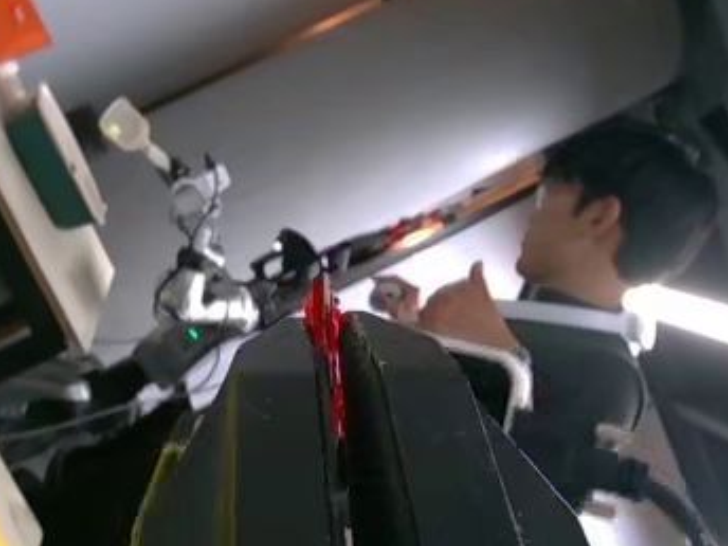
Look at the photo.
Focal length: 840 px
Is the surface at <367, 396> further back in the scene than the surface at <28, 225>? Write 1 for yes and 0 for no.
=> 0
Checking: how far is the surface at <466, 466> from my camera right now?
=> 6.9 centimetres
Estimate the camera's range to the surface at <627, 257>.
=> 117.6 centimetres
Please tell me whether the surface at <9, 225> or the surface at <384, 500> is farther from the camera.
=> the surface at <9, 225>
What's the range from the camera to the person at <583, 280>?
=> 119.4 centimetres
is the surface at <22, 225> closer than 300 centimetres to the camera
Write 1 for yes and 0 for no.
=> 1
